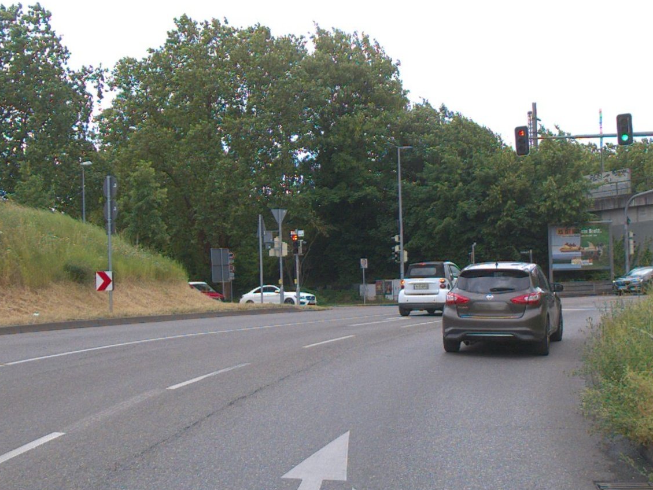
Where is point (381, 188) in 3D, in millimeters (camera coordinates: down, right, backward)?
(-3837, 3905, -66517)

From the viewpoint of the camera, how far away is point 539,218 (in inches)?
2301

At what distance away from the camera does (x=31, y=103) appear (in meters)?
50.2

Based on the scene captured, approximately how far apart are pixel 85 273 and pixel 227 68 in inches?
1479

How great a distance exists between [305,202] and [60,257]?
35.5 metres

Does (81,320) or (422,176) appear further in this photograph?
(422,176)

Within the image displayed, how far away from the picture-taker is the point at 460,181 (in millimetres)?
61604

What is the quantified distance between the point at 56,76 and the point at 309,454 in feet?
156

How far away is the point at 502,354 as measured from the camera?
632 inches

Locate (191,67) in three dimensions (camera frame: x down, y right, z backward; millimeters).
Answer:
(-11218, -8964, -62002)

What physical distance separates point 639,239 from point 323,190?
2132 cm

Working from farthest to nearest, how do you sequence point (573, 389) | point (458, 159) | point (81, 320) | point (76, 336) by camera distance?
point (458, 159) > point (81, 320) > point (76, 336) > point (573, 389)

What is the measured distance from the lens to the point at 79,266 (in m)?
28.4

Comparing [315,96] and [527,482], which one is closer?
[527,482]

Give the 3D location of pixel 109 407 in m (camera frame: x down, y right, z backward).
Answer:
(1.65, -2.31, -9.87)

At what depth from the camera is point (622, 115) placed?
32949 mm

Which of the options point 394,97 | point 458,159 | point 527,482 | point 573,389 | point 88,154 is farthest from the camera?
point 394,97

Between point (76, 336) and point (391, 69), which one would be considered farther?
point (391, 69)

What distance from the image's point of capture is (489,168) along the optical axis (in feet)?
197

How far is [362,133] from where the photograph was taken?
65.4 metres

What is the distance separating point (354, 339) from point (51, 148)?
35.8m

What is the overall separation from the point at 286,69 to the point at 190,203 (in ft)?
37.5

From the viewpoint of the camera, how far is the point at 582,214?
57556 mm
